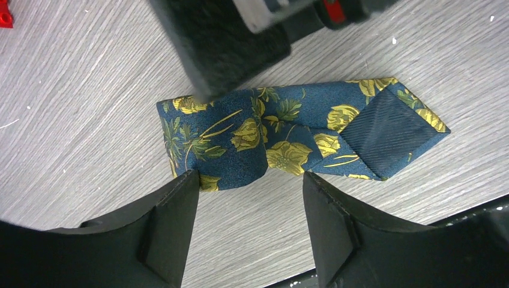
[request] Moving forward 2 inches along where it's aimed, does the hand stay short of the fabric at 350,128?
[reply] Nope
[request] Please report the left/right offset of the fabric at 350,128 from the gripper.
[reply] Right by 2.7 inches
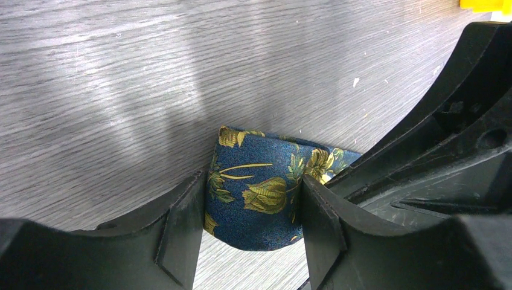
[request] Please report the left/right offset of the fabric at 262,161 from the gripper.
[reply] Right by 0.2 inches
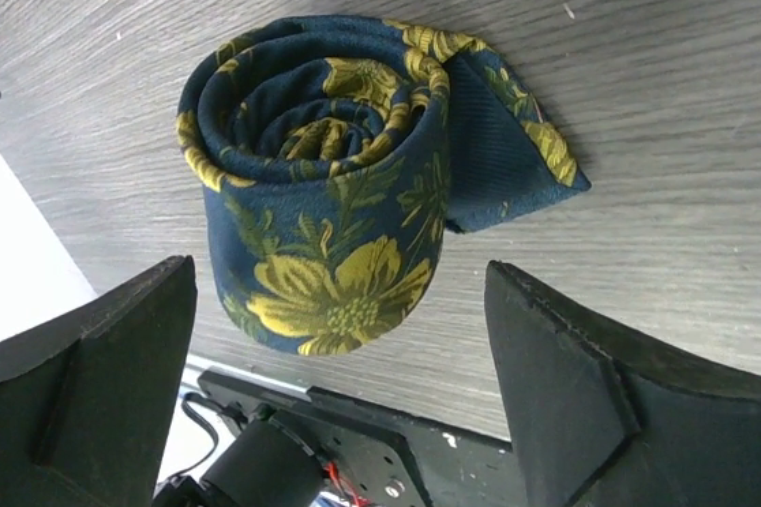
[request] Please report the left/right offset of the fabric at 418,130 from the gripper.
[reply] Right by 0.7 inches
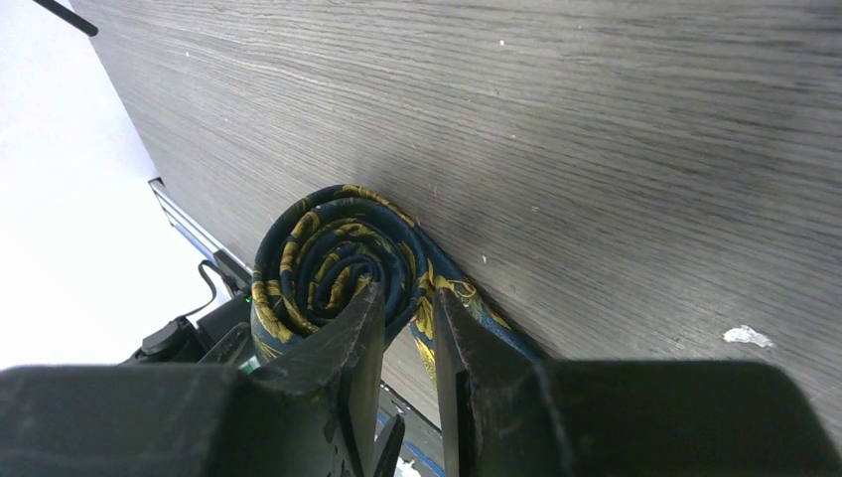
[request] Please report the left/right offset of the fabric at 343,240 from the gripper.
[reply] Left by 1.1 inches
